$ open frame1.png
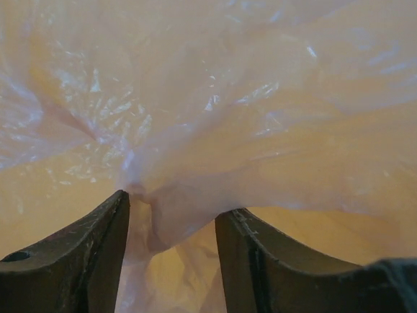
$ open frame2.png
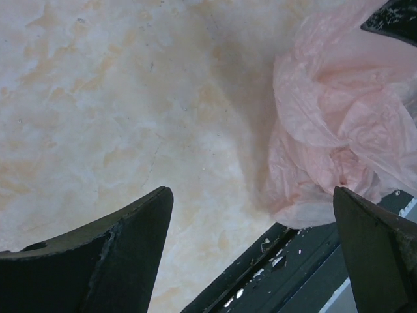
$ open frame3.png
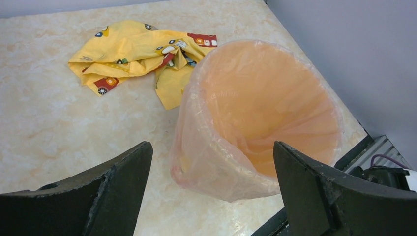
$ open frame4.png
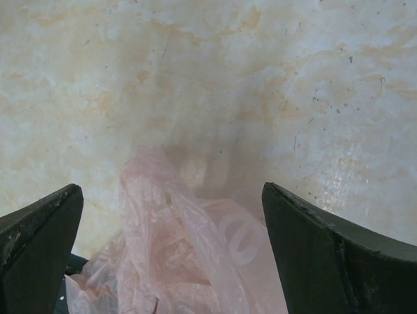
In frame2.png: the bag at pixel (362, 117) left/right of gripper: Right.
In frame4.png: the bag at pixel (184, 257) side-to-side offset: Right: 8 mm.
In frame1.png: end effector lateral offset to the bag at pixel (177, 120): Right: 3 mm.
